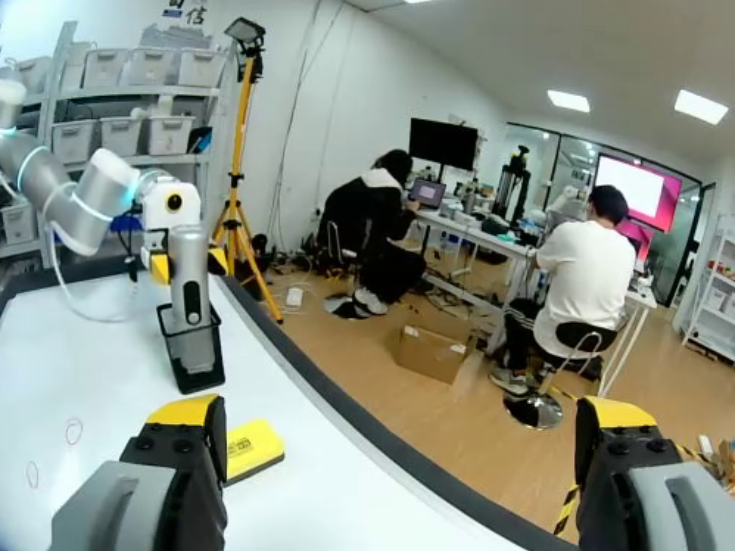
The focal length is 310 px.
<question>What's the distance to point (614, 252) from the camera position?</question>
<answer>roughly 96.2 cm</answer>
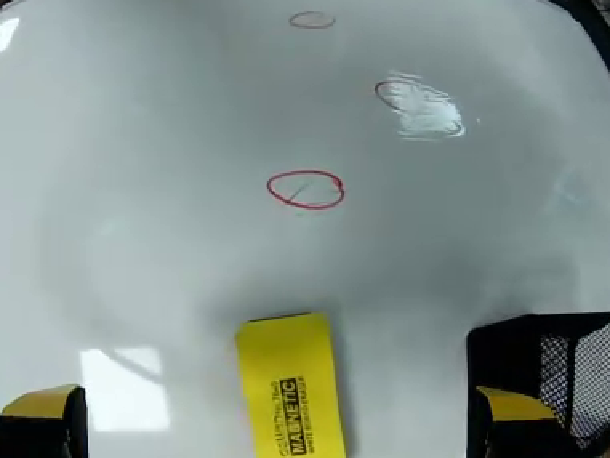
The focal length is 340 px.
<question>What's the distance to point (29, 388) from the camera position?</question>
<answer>roughly 15.6 cm</answer>
